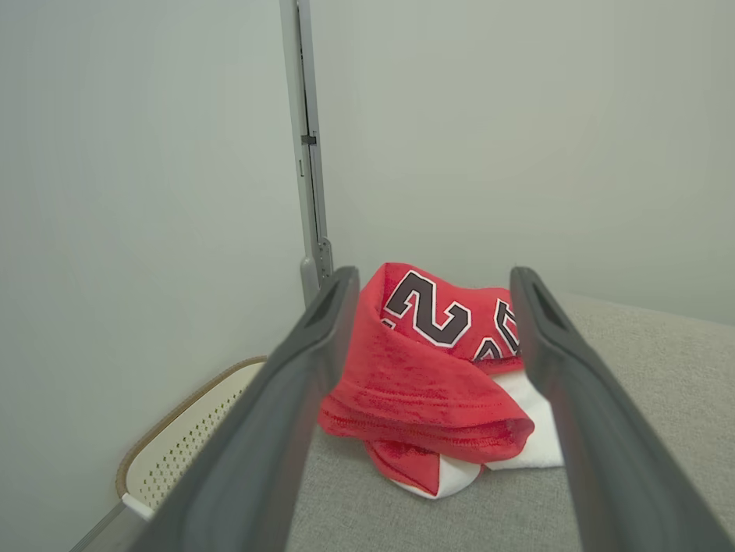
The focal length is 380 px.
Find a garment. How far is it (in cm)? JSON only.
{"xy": [438, 422], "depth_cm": 25.1}
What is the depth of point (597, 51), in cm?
62.7
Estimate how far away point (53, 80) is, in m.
0.37
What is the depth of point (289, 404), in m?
0.07
